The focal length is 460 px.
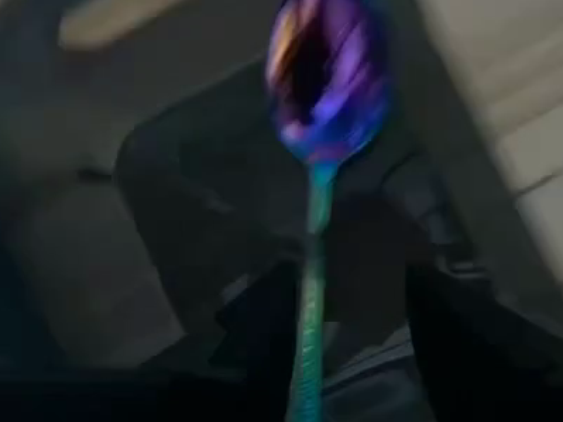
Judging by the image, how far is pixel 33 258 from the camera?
20.7 cm

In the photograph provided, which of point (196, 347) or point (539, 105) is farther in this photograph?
point (539, 105)

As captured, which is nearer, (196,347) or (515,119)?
(196,347)

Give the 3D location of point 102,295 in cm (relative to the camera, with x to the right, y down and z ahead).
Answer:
(-7.6, 3.6, 20.0)

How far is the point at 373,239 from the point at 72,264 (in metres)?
0.13

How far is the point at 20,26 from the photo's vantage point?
0.21m

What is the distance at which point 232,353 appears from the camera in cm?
6.3

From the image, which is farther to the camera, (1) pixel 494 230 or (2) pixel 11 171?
(2) pixel 11 171

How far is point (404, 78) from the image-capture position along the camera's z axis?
0.586 ft

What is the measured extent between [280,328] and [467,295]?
1.41 inches

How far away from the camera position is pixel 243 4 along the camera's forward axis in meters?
0.19

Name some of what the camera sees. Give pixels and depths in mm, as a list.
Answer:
- iridescent spoon (328, 54): 144 mm

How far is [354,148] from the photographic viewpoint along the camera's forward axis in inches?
5.98

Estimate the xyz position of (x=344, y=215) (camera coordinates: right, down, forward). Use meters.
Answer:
(0.026, 0.002, 0.181)

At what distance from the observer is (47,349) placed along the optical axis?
20.2 centimetres

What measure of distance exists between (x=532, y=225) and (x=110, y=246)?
17.2 cm

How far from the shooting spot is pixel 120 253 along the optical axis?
0.20 metres

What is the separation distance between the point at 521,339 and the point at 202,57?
0.17 meters
